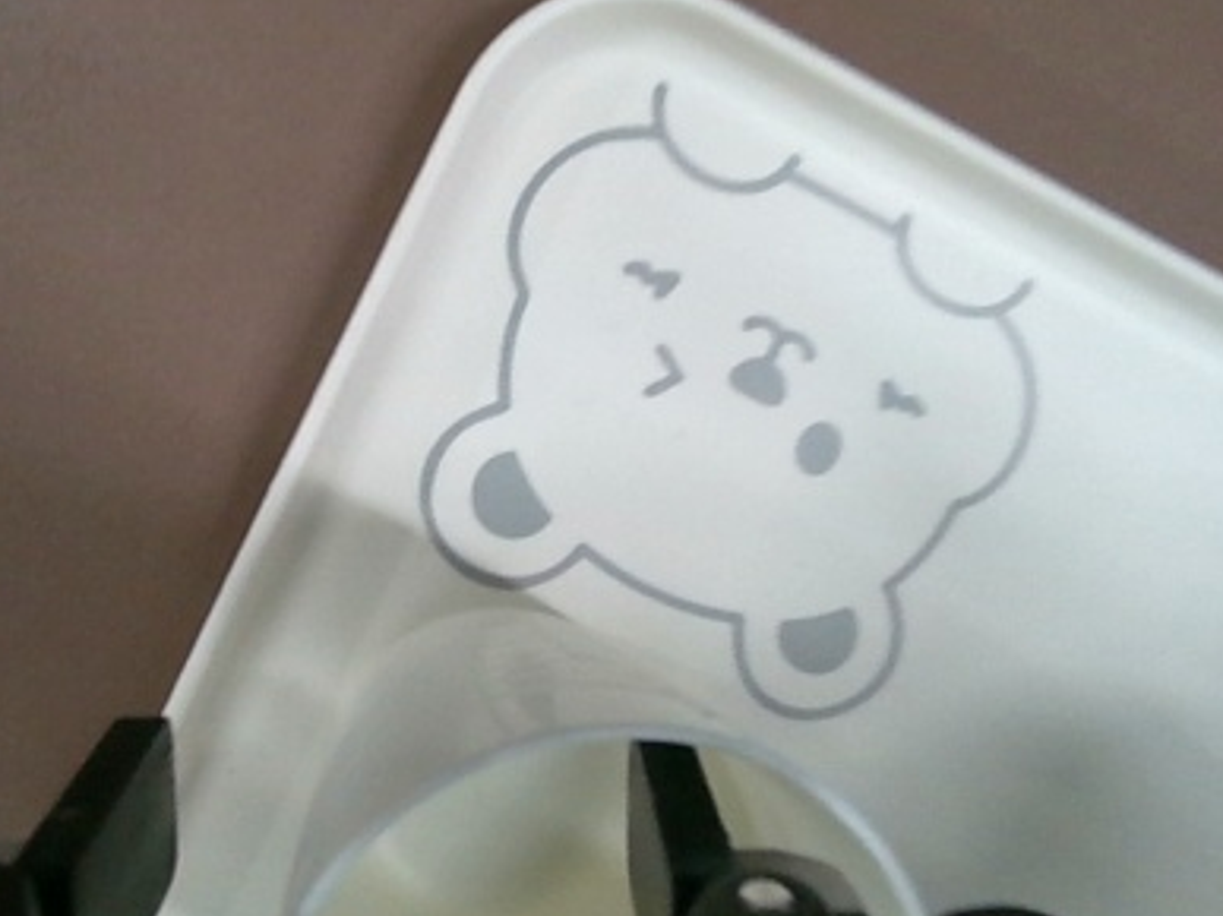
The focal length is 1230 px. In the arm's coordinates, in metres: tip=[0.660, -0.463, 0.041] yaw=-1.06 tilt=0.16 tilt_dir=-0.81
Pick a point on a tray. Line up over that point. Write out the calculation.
Tray: at (734, 367)
Going straight down, the gripper lands at: (375, 718)
Gap right in the picture ≈ 0.063 m
Gap up in the picture ≈ 0.057 m
Picture right, in the arm's axes = (cos(yaw), sin(yaw)) = (cos(-1.06), sin(-1.06)) = (0.489, -0.872)
Picture up, in the arm's axes = (-sin(yaw), cos(yaw)) = (0.872, 0.489)
Move = gap right * picture right + gap up * picture up = 0.063 * (0.489, -0.872) + 0.057 * (0.872, 0.489) = (0.081, -0.027) m
Goal = tip + move = (0.660, -0.463) + (0.081, -0.027) = (0.741, -0.490) m
Distance to move = sqrt(0.081^2 + (-0.027)^2) = 0.085 m
Already lined up (within 0.02 m)? 0.085 >= 0.02, so no
